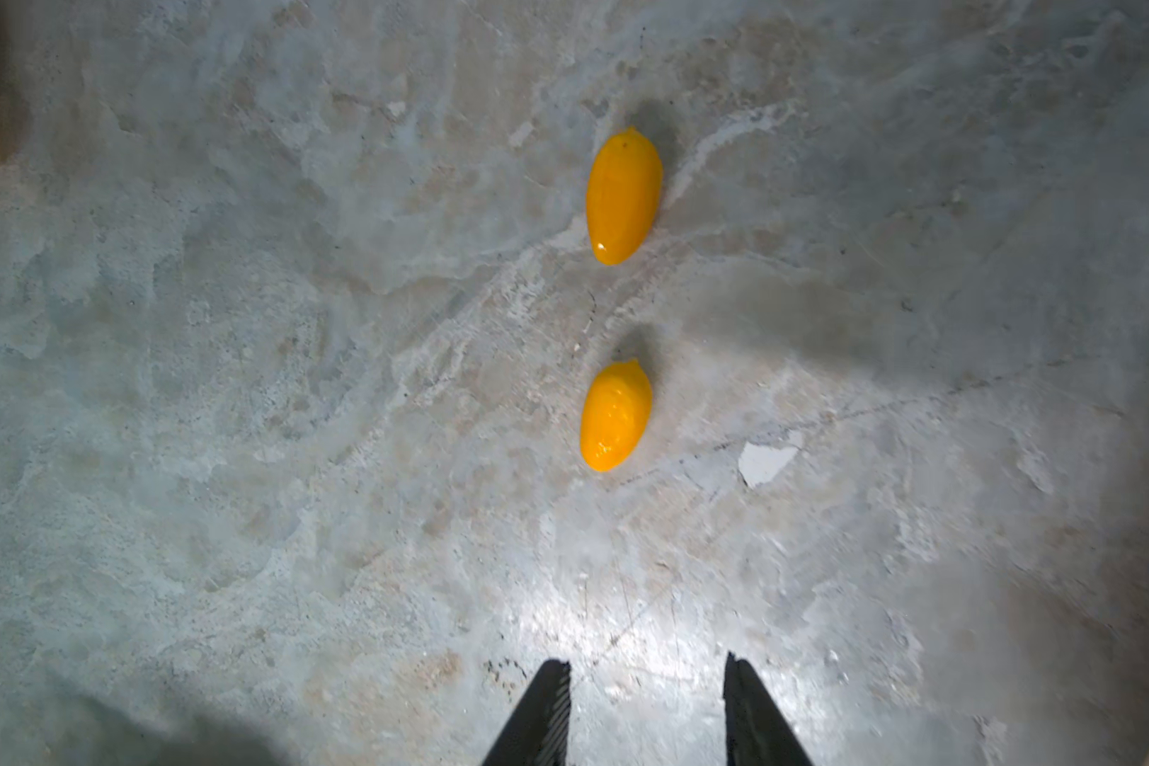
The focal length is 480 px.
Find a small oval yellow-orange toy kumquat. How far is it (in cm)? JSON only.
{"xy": [615, 415], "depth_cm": 15.9}
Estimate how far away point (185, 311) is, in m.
0.220
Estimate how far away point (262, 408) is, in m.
0.217
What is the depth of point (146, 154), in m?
0.215
